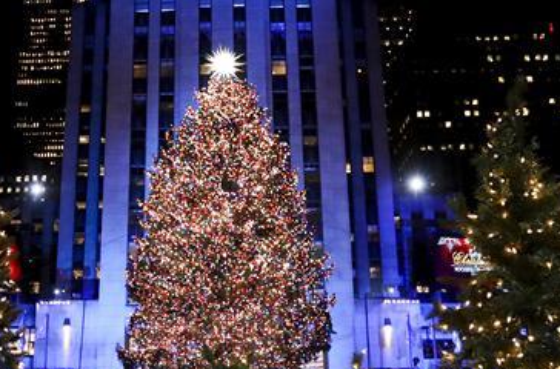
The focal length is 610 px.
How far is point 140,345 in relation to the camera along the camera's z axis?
76.9ft

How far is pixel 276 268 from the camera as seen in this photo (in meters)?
23.4

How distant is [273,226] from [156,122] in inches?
909

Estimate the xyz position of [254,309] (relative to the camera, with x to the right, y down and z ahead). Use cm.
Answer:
(-102, 482, 2273)

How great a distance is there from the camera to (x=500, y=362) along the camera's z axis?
6.39 meters

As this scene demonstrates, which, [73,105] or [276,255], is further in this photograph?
[73,105]

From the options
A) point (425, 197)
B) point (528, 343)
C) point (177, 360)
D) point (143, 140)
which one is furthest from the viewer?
point (425, 197)

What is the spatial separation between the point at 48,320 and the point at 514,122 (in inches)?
1449

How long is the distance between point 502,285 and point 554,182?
1.46 metres

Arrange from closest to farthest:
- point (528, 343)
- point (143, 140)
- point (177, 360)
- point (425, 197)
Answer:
point (528, 343) < point (177, 360) < point (143, 140) < point (425, 197)

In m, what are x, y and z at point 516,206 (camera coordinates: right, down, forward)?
(2.62, 0.28, 7.04)

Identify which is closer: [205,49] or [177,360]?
[177,360]

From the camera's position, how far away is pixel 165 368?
23109mm

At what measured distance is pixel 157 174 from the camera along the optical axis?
85.3ft

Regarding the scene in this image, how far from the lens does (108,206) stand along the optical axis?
41955 millimetres

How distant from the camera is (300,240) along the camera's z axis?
1027 inches

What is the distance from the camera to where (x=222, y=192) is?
24.4 m

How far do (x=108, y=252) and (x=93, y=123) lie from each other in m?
11.0

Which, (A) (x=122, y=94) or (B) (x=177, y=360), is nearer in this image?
(B) (x=177, y=360)

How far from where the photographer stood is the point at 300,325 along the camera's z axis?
23948 mm

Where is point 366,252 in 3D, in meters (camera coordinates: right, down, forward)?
(6.37, 5.26, 45.70)

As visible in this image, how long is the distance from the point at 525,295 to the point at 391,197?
41.1 m

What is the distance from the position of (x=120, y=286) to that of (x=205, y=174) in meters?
18.3
